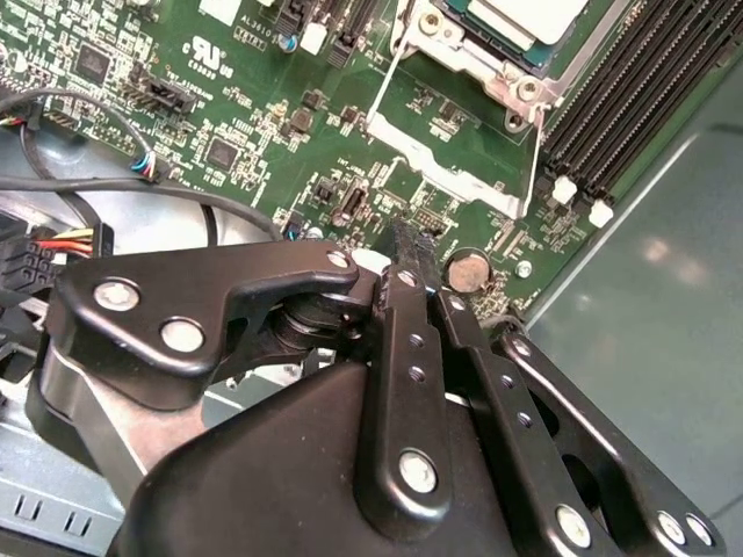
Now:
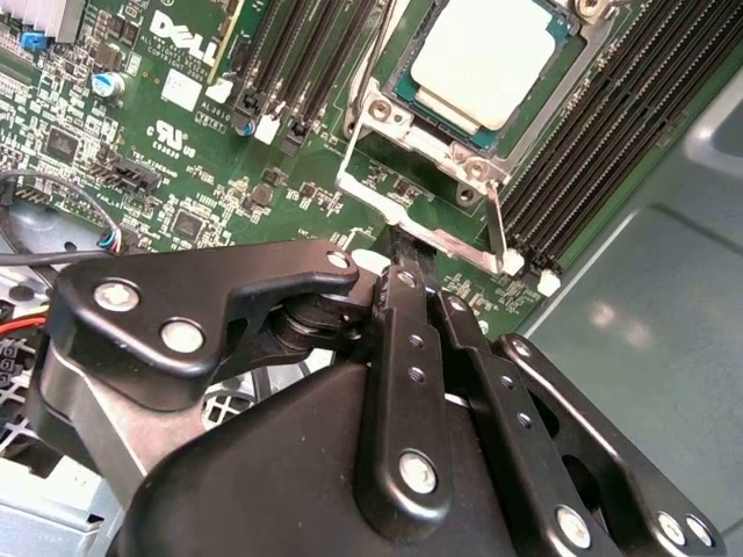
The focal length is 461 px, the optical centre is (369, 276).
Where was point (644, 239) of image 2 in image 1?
[706, 161]
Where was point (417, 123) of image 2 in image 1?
[469, 37]
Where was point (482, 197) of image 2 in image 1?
[529, 125]
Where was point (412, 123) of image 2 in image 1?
[464, 38]
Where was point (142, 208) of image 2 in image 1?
[174, 135]
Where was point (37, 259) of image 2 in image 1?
[66, 184]
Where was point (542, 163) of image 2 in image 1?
[597, 83]
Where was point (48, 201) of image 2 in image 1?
[76, 127]
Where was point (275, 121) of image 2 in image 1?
[321, 31]
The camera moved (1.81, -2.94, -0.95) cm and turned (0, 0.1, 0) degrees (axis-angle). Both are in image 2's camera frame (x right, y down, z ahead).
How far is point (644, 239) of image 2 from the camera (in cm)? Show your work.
Match in image 1: (706, 161)
Lens distortion: small
Corrected for the turn = (706, 161) rotated by (0, -0.1, 0) degrees = (705, 161)
Disparity in y = 161 − 239 = -78 px
Pixels from centre = 161 − 276 = -115 px
Depth = (focal length × move down − pixels from centre × move ahead) / disparity = (461 × (-2.94) − (-115) × (-0.95)) / (-78) = (-1355.34 − 109.25) / (-78) = -1464.59 / (-78) = 18.8 cm
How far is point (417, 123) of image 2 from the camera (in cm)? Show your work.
Match in image 1: (469, 37)
Lens distortion: small
Corrected for the turn = (469, 37) rotated by (0, -0.1, 0) degrees = (468, 37)
Disparity in y = 37 − 123 = -86 px
Pixels from centre = 37 − 276 = -239 px
Depth = (focal length × move down − pixels from centre × move ahead) / disparity = (461 × (-2.94) − (-239) × (-0.95)) / (-86) = (-1355.34 − 227.05) / (-86) = -1582.39 / (-86) = 18.4 cm
